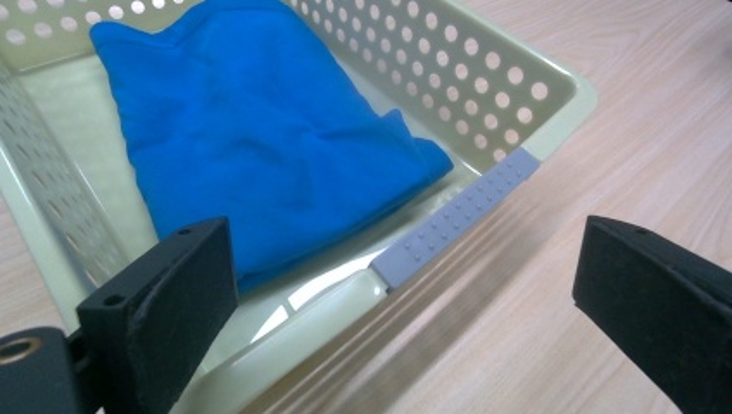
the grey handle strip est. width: 0.01 m
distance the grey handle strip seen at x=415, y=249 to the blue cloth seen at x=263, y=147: 0.12 m
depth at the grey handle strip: 0.11 m
